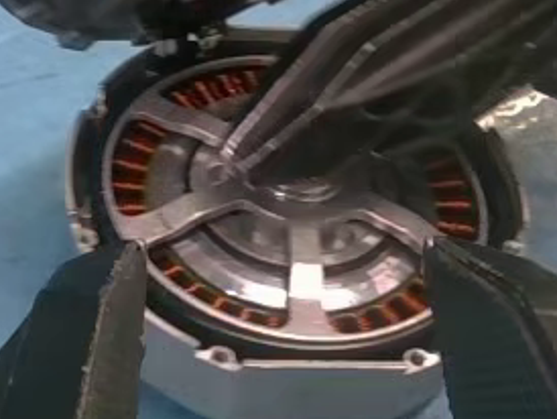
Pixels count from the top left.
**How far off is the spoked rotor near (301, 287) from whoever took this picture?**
14.3 cm

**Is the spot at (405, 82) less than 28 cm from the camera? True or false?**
true

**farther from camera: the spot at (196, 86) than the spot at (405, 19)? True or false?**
true

